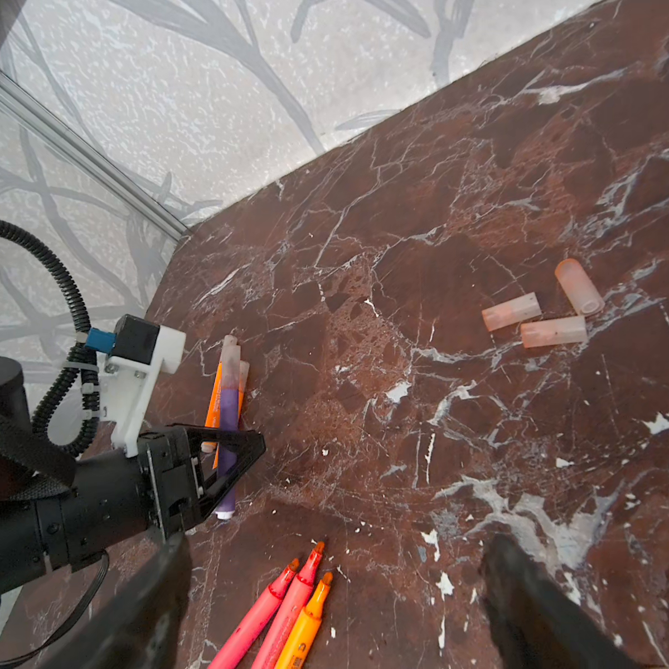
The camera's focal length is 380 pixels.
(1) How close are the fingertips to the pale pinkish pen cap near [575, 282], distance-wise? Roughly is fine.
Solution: Roughly 23 centimetres.
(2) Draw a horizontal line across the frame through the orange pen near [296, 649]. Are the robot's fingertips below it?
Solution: No.
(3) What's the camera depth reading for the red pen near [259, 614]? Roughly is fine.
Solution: 27 centimetres, roughly.
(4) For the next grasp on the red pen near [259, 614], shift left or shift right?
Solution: Hmm, left.
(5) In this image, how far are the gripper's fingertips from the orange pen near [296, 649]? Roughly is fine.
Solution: approx 20 centimetres
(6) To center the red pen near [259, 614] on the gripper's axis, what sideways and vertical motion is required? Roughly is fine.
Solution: The gripper should go 5 centimetres left and 20 centimetres down.
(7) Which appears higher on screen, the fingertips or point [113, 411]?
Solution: In the shot, point [113, 411] appears higher than the fingertips.
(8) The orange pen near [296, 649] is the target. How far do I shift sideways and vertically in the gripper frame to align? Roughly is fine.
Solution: Shift 2 centimetres left and 19 centimetres down.
